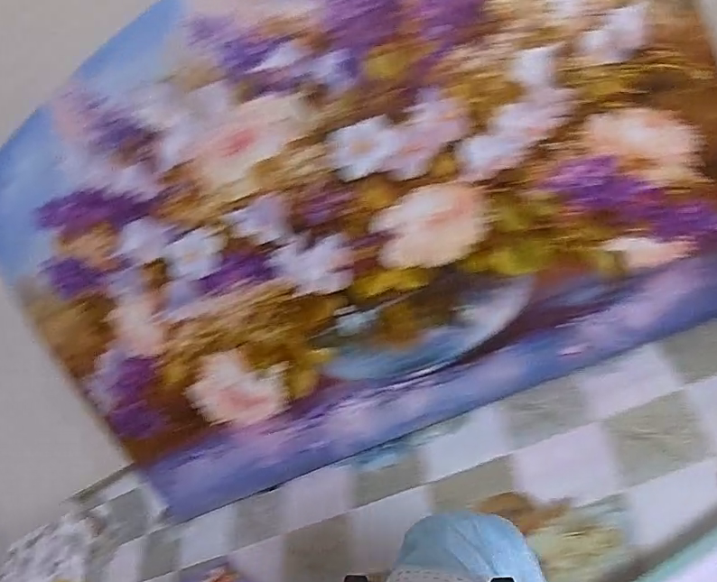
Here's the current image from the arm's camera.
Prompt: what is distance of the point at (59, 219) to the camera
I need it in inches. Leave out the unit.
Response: 16.3

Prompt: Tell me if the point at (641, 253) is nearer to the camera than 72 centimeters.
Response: Yes.

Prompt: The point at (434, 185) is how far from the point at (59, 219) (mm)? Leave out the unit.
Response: 300

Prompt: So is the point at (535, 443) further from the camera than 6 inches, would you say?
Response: Yes.

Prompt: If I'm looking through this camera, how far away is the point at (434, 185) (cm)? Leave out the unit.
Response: 37.0

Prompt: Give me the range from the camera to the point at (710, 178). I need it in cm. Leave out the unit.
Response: 33.2

